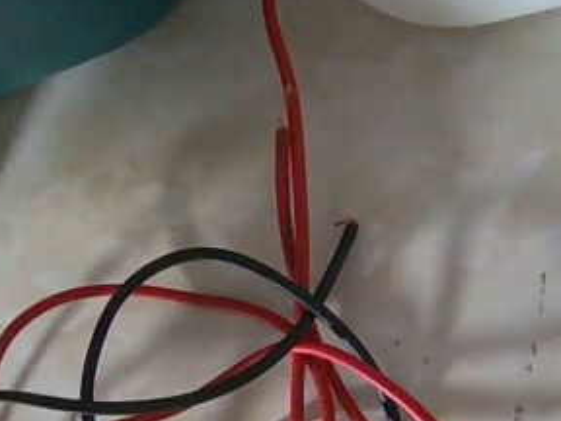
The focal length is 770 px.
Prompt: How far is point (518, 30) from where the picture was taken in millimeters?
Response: 189

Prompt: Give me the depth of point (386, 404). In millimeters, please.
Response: 180

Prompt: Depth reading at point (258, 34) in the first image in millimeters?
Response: 211

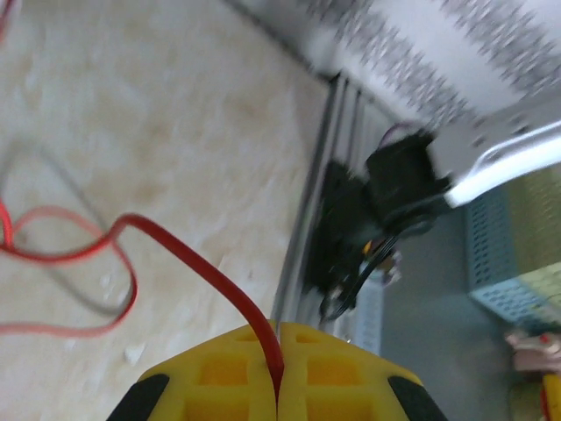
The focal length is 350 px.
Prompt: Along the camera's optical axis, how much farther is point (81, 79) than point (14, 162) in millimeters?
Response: 58

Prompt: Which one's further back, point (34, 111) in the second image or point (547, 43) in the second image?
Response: point (547, 43) in the second image

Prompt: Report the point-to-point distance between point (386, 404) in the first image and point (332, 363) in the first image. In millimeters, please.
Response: 16

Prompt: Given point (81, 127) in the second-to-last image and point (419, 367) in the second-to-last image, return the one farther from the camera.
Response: point (81, 127) in the second-to-last image

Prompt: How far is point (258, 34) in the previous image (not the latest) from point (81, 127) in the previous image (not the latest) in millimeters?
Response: 57

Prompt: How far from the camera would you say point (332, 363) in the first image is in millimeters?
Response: 183

